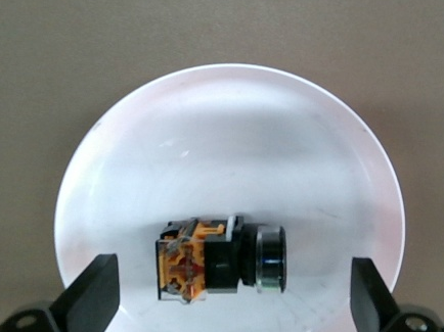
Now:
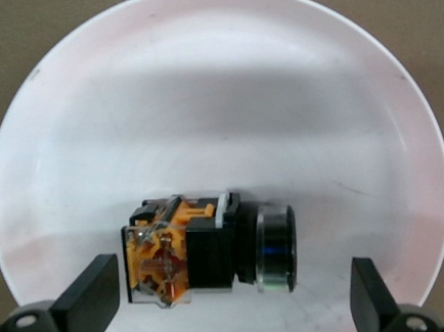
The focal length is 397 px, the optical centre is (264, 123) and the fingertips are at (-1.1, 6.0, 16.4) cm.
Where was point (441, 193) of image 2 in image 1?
[396, 218]
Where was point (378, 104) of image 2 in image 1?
[348, 148]
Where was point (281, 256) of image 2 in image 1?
[275, 264]
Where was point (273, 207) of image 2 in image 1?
[269, 227]
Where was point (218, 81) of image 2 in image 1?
[228, 130]
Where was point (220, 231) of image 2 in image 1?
[229, 243]
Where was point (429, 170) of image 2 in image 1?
[386, 199]
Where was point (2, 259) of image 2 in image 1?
[62, 266]
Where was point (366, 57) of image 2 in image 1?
[337, 114]
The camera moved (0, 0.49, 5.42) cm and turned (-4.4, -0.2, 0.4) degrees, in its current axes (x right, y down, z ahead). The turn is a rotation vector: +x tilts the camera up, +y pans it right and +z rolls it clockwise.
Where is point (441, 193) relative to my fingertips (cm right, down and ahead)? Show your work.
In image 1: (396, 218)
Lens distortion: small
Without the rotation = (396, 218) rotated by (4.4, 0.2, -0.4) degrees = (396, 185)
Parallax in x = 396 - 441 = -45 px
Pixels from centre = 396 - 264 = 132 px
Depth = (focal length * move right - pixels from centre * move ahead) / parallax = (397 * 0 - 132 * 5.42) / (-45) = (0 - 715.44) / (-45) = -715.44 / (-45) = 15.9 cm
Right of the camera = (x - centre x) * depth / focal length = (441 - 264) * 15.9 / 397 = 7.1 cm
Down from the camera = (y - centre y) * depth / focal length = (193 - 123) * 15.9 / 397 = 2.8 cm
Offset = (right, down, depth) - fingertips = (7.1, 2.8, 15.9) - (-1.1, 6.0, 16.4) = (8.2, -3.2, -0.5) cm
If I closed now, would that point be between the fingertips? no
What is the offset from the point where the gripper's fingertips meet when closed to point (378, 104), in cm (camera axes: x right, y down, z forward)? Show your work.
In image 1: (348, 148)
Lens distortion: small
Without the rotation = (348, 148) rotated by (4.4, 0.2, -0.4) degrees = (349, 117)
Parallax in x = 349 - 378 = -29 px
Pixels from centre = 349 - 264 = 85 px
Depth = (focal length * move right - pixels from centre * move ahead) / parallax = (397 * 0 - 85 * 5.42) / (-29) = (0 - 460.7) / (-29) = -460.7 / (-29) = 15.9 cm
Right of the camera = (x - centre x) * depth / focal length = (378 - 264) * 15.9 / 397 = 4.6 cm
Down from the camera = (y - centre y) * depth / focal length = (104 - 123) * 15.9 / 397 = -0.8 cm
Offset = (right, down, depth) - fingertips = (4.6, -0.8, 15.9) - (-1.1, 6.0, 16.4) = (5.7, -6.8, -0.5) cm
If I closed now, would that point be between the fingertips? no
